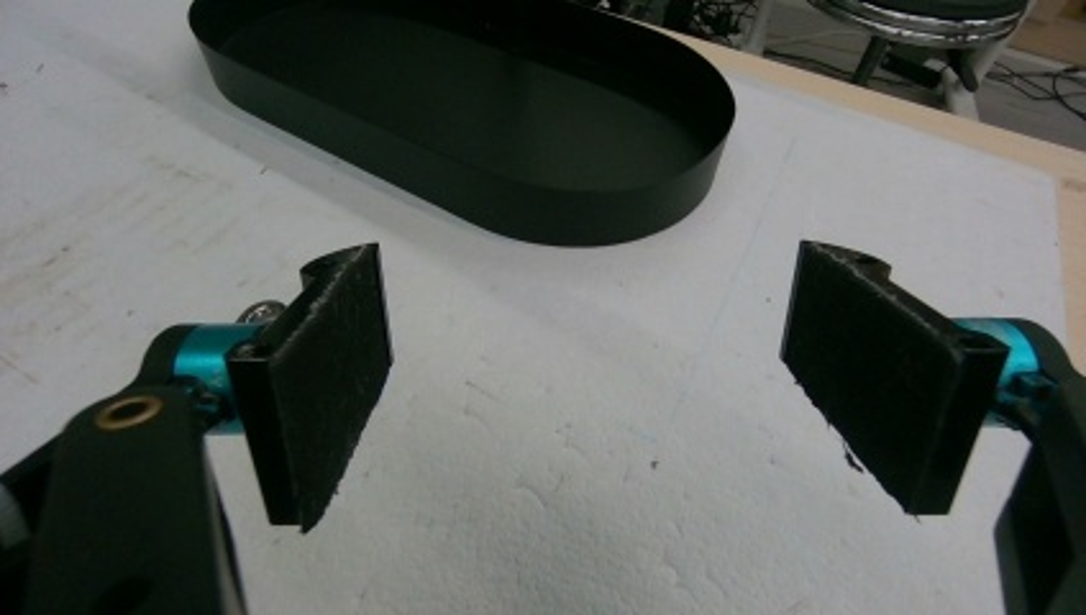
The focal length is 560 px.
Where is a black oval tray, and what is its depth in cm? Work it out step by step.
Pixel: (528, 108)
Edge pixels: (275, 123), (731, 123)
Size in the image = 731 − 275 = 456 px
Physical size ≈ 22.0 cm
Depth = focal length × physical size / size in the image = 560 × 22.0 / 456 = 27.0 cm
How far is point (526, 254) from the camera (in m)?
0.228
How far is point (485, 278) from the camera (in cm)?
21.8
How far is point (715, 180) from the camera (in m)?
0.268
